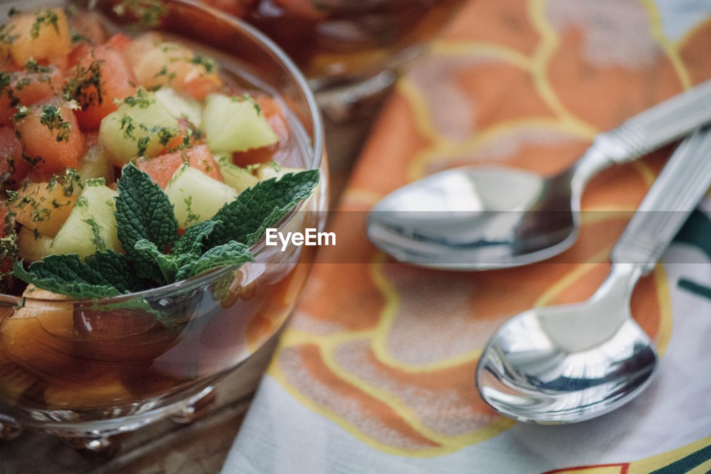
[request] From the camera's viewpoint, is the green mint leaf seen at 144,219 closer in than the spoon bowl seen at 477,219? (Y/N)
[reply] Y.
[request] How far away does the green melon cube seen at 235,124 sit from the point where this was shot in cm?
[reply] It's 26.1 centimetres away.
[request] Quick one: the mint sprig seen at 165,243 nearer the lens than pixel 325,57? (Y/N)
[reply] Y.
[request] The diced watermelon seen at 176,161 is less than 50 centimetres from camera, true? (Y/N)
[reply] Y.
